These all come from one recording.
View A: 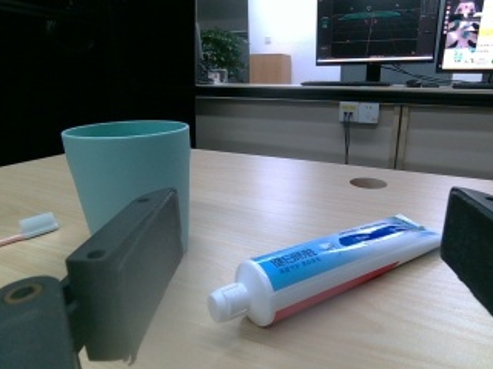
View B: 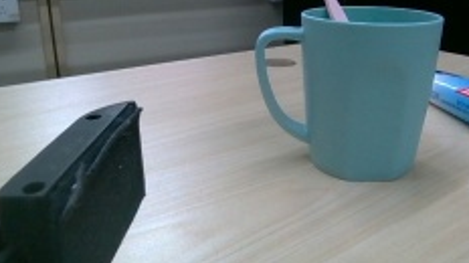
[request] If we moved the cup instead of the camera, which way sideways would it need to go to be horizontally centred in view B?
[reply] left
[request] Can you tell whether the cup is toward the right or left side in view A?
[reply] left
